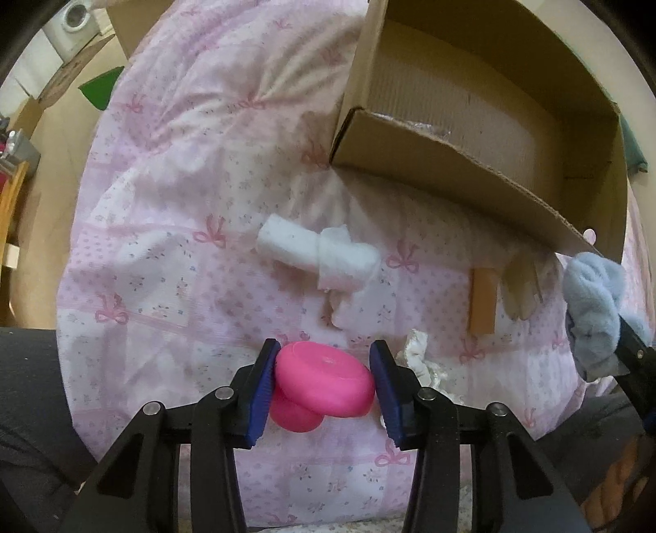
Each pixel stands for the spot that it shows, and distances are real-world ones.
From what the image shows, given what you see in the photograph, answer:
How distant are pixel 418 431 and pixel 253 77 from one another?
10.07 inches

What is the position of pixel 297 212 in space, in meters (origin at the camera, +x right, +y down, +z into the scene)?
(-0.017, -0.040, 0.149)

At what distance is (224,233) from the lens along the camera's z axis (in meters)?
0.138

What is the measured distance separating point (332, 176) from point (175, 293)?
0.125 meters

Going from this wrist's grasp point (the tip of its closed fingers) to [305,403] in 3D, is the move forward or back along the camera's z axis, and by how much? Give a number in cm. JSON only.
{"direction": "back", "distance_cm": 4.4}

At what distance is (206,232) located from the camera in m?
0.138

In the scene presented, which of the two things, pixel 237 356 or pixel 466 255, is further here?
pixel 466 255

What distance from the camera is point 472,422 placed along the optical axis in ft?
0.210

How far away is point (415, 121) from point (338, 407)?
0.201 metres

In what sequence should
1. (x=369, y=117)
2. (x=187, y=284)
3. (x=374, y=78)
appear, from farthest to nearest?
(x=374, y=78), (x=187, y=284), (x=369, y=117)

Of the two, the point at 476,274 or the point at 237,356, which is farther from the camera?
the point at 476,274

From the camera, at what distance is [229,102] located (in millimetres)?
157

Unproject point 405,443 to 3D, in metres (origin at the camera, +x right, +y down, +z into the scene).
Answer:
(0.024, 0.050, 0.063)

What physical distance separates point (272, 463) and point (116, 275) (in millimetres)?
148

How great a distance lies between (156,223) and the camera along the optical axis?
132mm

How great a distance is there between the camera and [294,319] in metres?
0.140

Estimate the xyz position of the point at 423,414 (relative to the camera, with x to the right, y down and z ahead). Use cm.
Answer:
(3.2, 4.4, 6.9)

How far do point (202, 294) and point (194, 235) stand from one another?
0.036 m

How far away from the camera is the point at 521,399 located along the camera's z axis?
0.147 metres

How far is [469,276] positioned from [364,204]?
0.095m

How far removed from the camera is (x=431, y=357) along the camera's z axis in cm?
15.5

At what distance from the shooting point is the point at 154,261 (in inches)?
5.06

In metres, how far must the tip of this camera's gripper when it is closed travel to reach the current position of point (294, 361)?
0.037

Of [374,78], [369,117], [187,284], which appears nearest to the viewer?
[369,117]

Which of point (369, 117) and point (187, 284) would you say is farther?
point (187, 284)

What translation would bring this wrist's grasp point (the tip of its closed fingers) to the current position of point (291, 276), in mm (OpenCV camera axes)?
(-19, -36, 9)

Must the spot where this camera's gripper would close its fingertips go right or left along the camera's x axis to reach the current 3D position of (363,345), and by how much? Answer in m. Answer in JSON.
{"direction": "right", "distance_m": 0.023}
